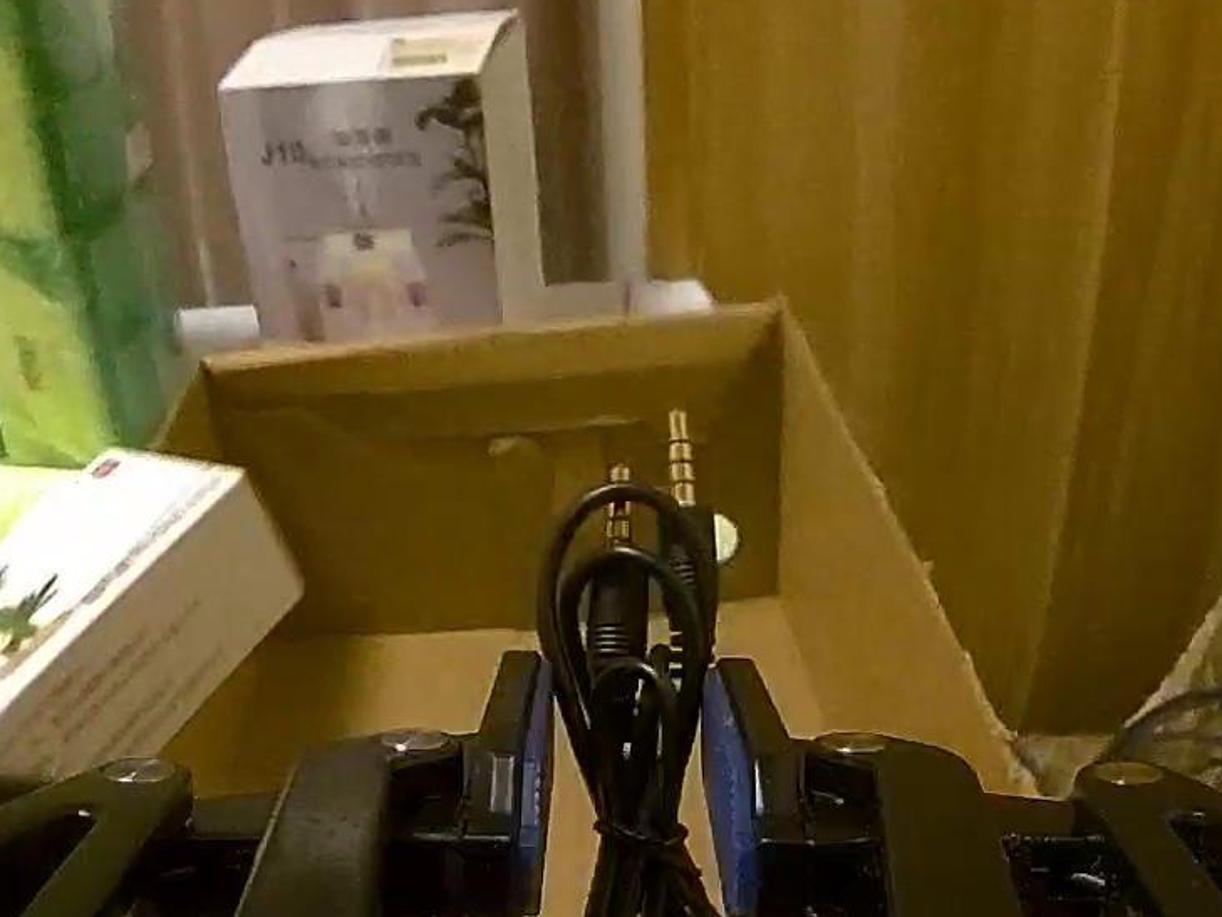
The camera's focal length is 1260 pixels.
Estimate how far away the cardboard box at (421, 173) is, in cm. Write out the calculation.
Physical size ≈ 15.3 cm
Edge pixels: (234, 193), (534, 162)
Apparent size = √((534 - 234)² + (193 - 162)²) = 302 px
Depth = focal length × physical size / apparent size = 1260 × 15.3 / 302 = 63.8 cm
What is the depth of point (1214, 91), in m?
0.744
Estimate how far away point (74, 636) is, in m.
0.167
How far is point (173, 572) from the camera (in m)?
0.182
